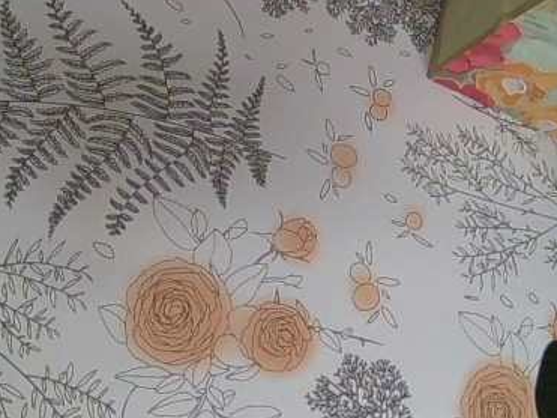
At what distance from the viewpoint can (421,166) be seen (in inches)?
10.86

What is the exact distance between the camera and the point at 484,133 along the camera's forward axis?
29.3 cm

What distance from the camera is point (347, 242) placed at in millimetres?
255

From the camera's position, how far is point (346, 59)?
273 millimetres

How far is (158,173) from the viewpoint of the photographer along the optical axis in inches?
9.09

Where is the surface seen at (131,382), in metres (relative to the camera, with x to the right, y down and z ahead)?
(-0.053, 0.062, 0.213)

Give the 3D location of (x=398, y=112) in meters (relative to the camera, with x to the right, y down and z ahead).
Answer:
(0.056, -0.046, 0.277)

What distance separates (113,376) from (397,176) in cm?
14.8

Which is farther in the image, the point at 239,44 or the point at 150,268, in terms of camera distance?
the point at 239,44

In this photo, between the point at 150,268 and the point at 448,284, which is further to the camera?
the point at 448,284

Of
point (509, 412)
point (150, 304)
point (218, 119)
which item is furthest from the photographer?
point (509, 412)

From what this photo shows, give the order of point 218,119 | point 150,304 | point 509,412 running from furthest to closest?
point 509,412, point 218,119, point 150,304

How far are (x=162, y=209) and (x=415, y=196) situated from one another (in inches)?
4.55

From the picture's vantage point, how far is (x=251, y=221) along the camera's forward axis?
24.1cm

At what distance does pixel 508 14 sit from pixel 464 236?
0.100m

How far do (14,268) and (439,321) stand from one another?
0.176m

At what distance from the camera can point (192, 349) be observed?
0.223 m

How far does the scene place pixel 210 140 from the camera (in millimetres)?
241

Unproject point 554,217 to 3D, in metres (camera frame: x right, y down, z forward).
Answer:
(0.136, 0.004, 0.298)

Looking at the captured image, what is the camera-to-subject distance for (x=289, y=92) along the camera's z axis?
259 millimetres

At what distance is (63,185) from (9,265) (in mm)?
34

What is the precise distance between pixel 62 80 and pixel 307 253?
0.121m

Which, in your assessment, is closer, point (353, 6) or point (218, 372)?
point (218, 372)
